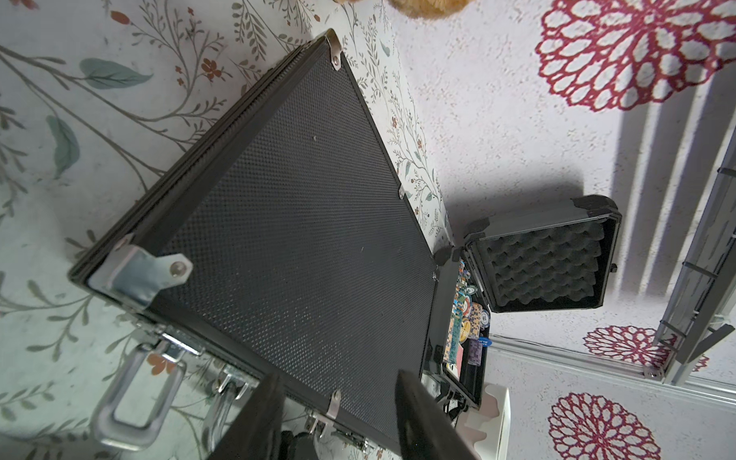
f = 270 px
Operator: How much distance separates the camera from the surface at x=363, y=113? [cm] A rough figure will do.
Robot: I'd say 25 cm.
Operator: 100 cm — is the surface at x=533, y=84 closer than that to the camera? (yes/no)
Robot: yes
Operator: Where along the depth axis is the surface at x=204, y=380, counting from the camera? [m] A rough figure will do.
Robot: Maybe 0.17 m.
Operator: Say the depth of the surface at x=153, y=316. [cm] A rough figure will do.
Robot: About 11 cm from the camera.
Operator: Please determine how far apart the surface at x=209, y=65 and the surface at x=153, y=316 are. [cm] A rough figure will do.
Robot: ~15 cm
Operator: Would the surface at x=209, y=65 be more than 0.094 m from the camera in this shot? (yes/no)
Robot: yes
